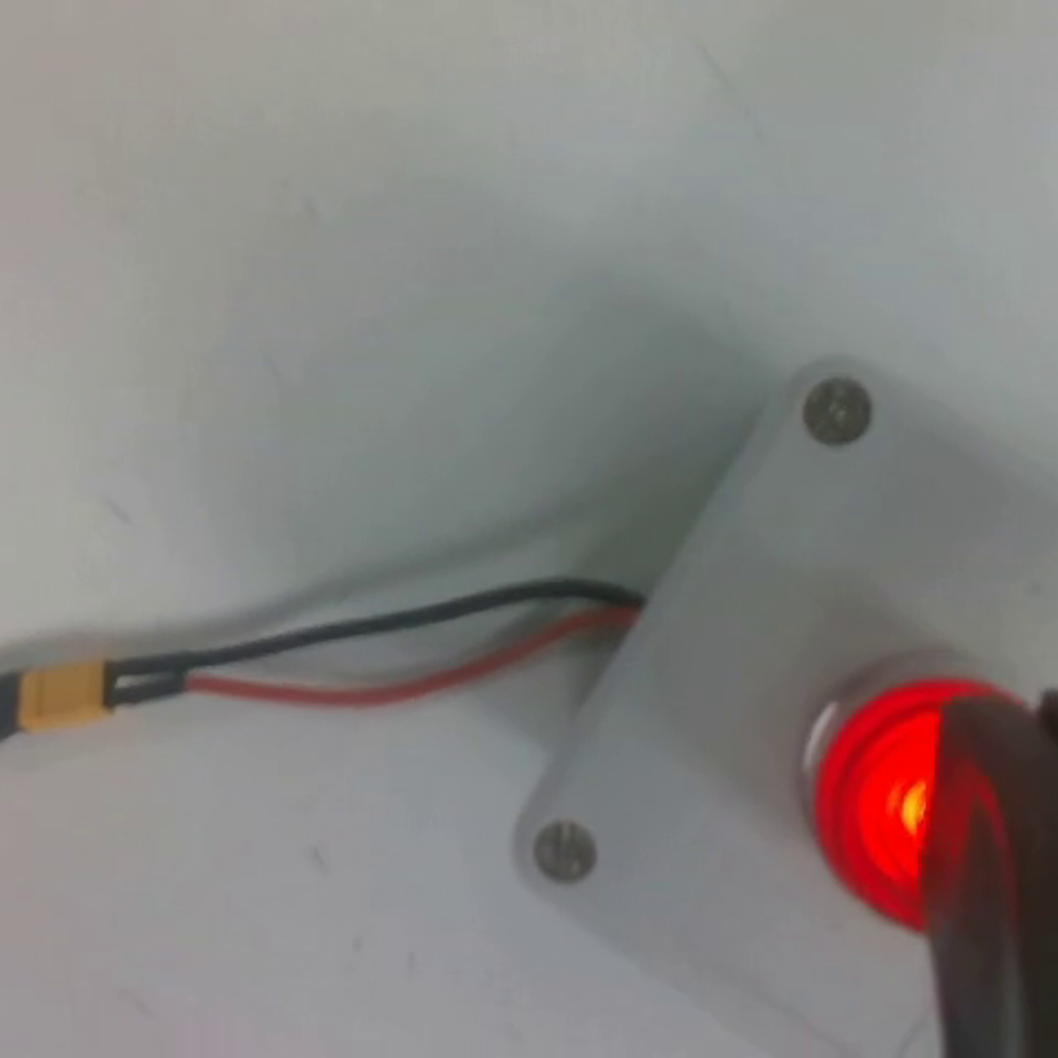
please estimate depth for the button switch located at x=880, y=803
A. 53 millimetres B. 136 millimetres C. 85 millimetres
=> B
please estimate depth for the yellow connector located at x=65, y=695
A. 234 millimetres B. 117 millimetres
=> A
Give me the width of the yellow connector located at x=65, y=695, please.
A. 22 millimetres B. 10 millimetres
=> B
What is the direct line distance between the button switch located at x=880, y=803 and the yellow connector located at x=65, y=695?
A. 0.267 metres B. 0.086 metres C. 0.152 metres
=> C
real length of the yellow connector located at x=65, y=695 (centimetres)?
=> 1.5 centimetres
